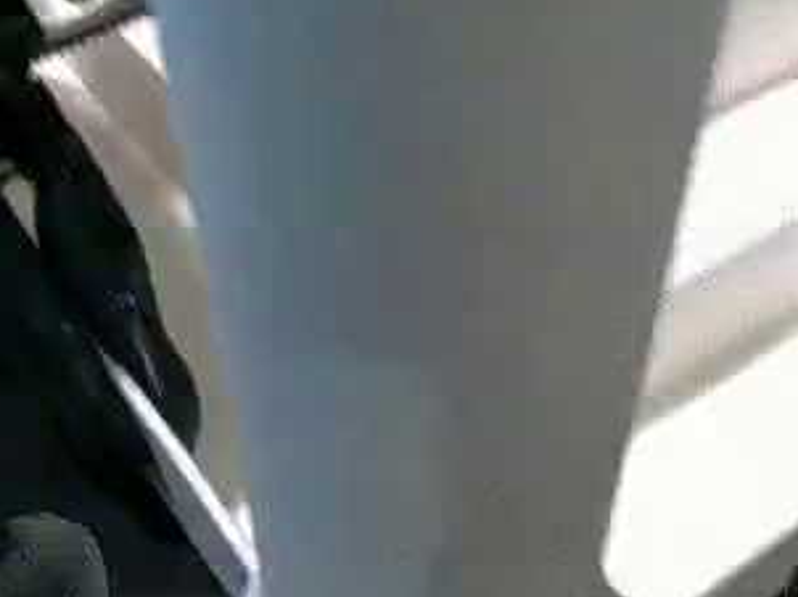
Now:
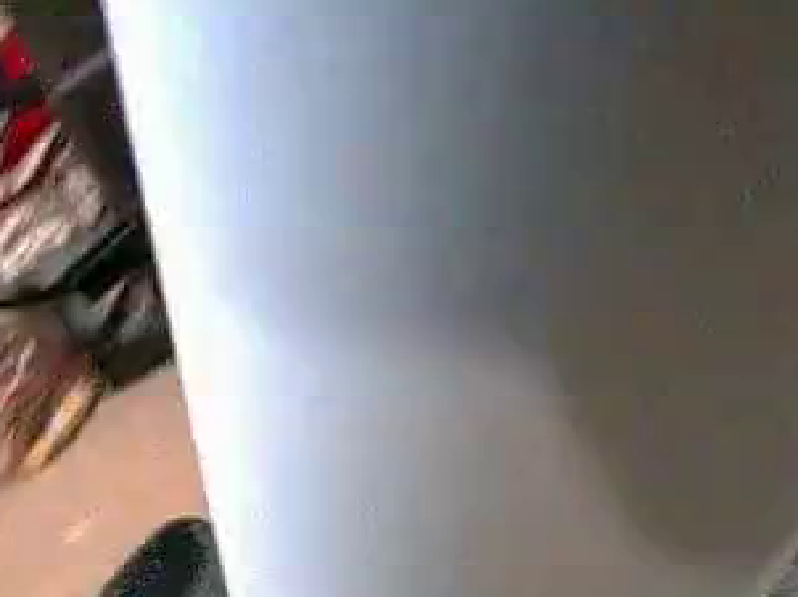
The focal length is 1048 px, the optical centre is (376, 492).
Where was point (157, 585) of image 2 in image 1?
on the gripper
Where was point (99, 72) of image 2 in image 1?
out of view
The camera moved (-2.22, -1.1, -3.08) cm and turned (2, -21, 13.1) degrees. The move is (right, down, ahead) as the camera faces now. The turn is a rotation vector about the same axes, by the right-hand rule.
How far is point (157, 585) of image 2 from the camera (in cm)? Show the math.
In image 1: it moves with the camera, so can't triangulate
Depth by eye ≈ 8.5 cm
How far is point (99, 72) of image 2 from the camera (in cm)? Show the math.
In image 1: out of view, so can't triangulate
Depth by eye ≈ 48.9 cm
